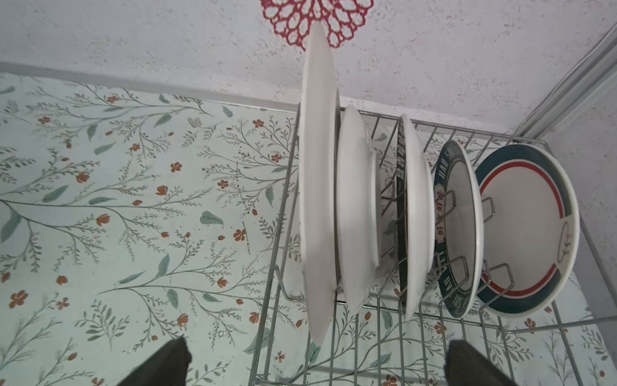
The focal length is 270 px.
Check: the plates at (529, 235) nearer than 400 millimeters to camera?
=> yes
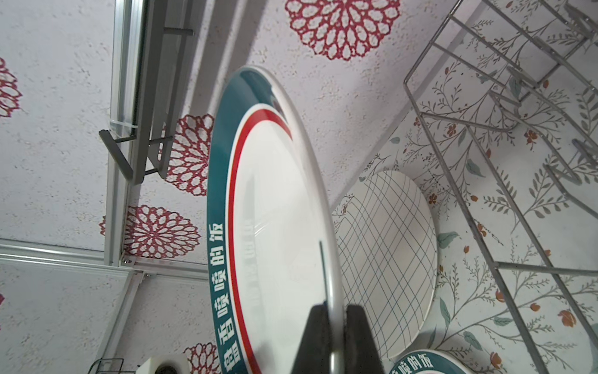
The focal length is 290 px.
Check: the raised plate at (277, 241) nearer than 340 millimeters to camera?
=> yes
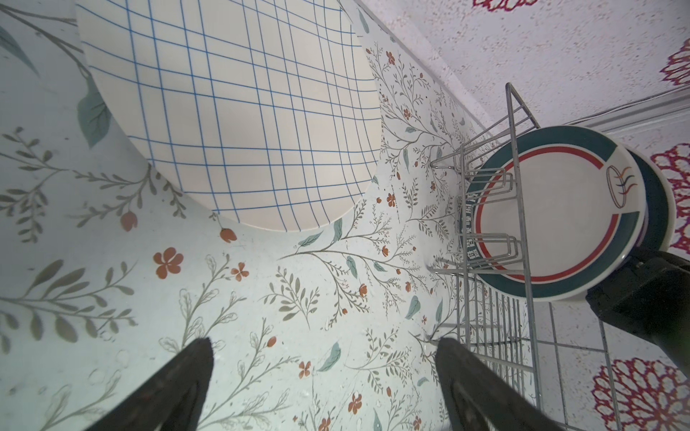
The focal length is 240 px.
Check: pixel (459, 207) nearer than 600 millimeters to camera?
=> yes
